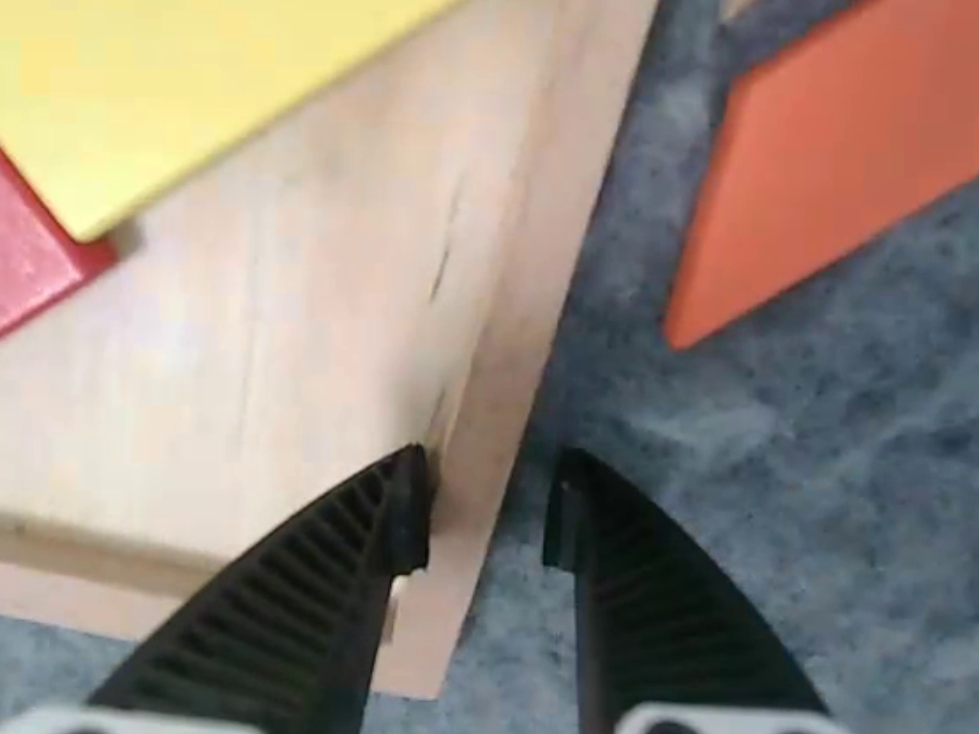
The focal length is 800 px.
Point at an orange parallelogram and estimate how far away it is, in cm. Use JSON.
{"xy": [863, 138], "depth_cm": 9.8}
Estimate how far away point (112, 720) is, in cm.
7.3
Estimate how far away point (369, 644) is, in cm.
9.9
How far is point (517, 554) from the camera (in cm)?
13.2
